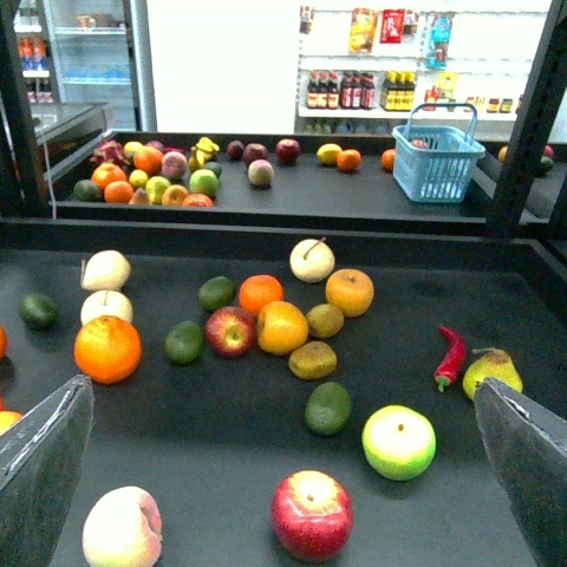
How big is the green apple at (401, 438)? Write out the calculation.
Real size ≈ 8.7 cm
Edge pixels: (372, 468), (424, 416)
Size in the image = sqrt((424 - 372)^2 + (468 - 416)^2) = 74 px
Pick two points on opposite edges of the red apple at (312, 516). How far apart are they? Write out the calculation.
Real size ≈ 7.8 cm
Edge pixels: (272, 516), (352, 516)
Size in the image = 352 - 272 = 80 px
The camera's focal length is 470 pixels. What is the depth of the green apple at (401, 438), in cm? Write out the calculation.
Distance from the camera = focal length * real size / size in the image = 470 * 8.7 / 74 = 55.3 cm
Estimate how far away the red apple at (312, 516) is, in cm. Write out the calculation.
Distance from the camera = focal length * real size / size in the image = 470 * 7.8 / 80 = 45.8 cm
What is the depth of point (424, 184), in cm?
141.7
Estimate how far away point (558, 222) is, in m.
1.015
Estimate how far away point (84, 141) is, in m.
1.827
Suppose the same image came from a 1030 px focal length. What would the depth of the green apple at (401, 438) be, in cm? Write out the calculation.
Distance from the camera = focal length * real size / size in the image = 1030 * 8.7 / 74 = 121.1 cm
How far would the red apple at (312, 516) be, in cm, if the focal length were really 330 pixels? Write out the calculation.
Distance from the camera = focal length * real size / size in the image = 330 * 7.8 / 80 = 32.2 cm
